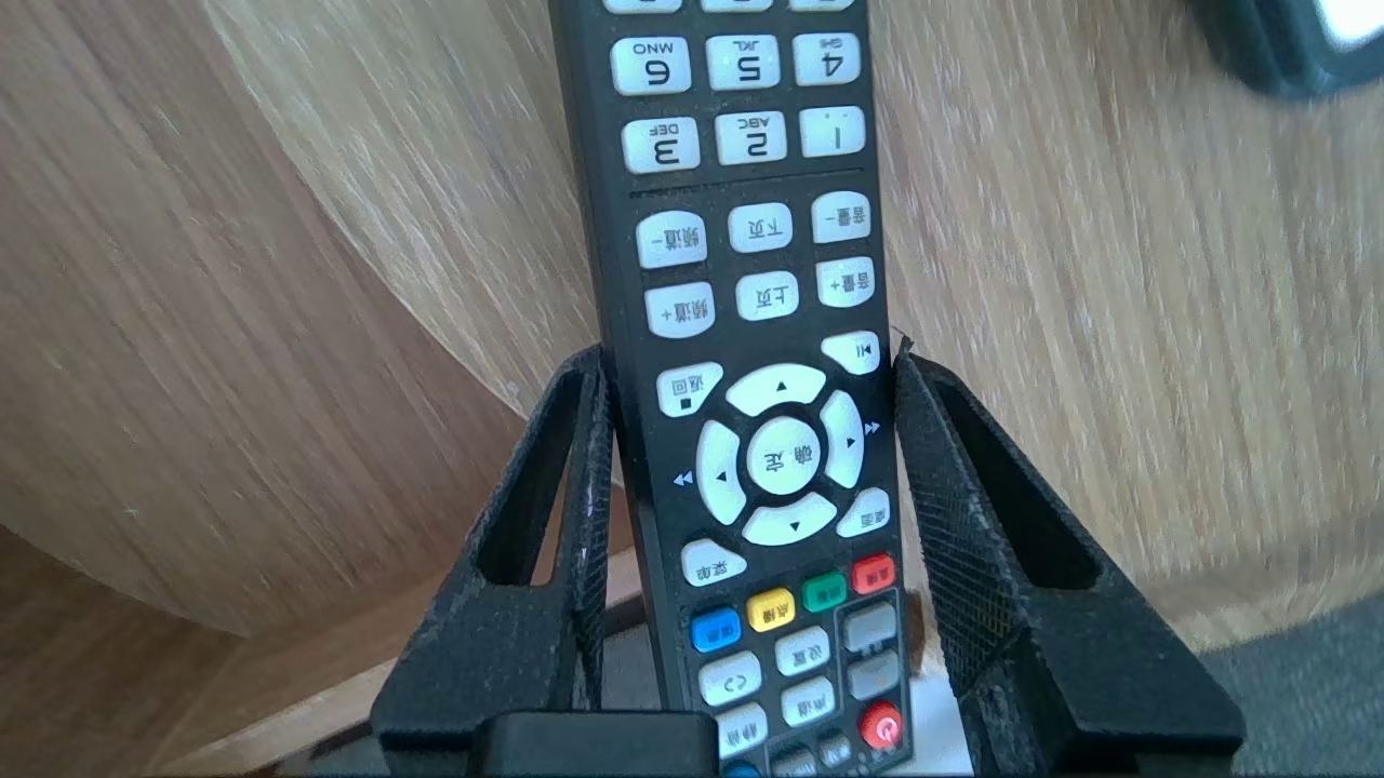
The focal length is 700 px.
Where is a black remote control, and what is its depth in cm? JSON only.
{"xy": [718, 93], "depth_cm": 10.1}
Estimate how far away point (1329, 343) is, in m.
0.162
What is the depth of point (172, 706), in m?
0.220
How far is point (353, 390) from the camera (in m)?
0.233
